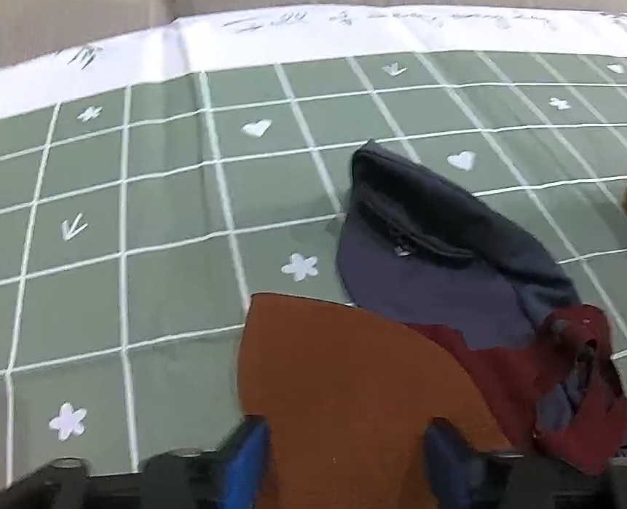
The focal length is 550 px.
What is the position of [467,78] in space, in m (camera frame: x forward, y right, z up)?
(0.323, 0.096, 0.113)

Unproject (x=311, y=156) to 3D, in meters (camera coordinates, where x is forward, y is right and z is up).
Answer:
(0.264, -0.001, 0.048)

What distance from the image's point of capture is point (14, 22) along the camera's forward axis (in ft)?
1.384

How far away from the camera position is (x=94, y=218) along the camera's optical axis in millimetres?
237

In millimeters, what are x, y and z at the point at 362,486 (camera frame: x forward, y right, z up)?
(137, 13, -63)

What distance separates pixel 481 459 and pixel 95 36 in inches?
16.63

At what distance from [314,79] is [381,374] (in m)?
0.208

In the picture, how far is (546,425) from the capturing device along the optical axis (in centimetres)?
15.3

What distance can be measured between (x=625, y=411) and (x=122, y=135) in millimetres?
272

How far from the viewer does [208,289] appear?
0.683ft

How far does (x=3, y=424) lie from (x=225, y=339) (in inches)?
3.57

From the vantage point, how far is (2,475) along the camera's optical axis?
0.505 ft

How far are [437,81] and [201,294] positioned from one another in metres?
0.205

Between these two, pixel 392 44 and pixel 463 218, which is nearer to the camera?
pixel 463 218

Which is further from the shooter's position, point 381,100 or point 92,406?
point 381,100

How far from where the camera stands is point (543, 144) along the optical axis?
27.5cm

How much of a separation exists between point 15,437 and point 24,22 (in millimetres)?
411

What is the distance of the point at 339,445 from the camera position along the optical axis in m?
0.152

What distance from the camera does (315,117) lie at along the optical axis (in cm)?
28.7

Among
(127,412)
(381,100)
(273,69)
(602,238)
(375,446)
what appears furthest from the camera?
(273,69)

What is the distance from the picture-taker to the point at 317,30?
0.368 metres

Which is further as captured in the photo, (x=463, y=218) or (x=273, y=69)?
(x=273, y=69)

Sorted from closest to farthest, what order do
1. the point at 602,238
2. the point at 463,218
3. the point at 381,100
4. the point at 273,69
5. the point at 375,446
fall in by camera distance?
the point at 375,446, the point at 463,218, the point at 602,238, the point at 381,100, the point at 273,69
